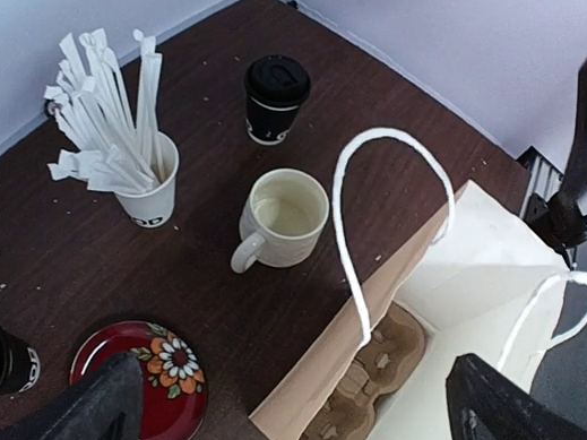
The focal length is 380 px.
[request] How far does the hand need to go straight ahead to be even with the mug at pixel (285, 214)?
[reply] 0.376 m.
[request] How far in front of the tool tip does the paper bag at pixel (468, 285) sit along the tool axis, ignoring sideways offset?
[reply] 0.208 m.
[request] If you want to line up with the paper bag, is it a left or a right move?
[reply] Right.
